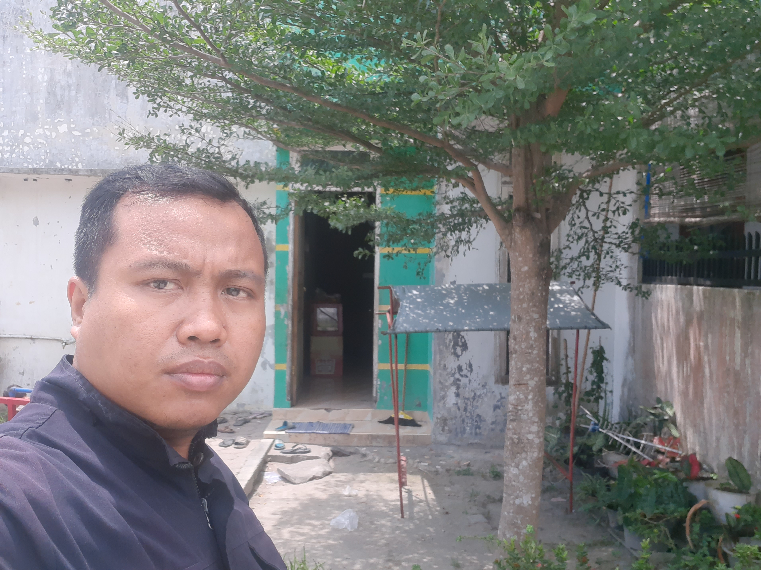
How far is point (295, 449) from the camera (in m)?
4.557
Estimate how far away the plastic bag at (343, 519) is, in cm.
345.8
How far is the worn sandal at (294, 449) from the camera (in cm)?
459.2
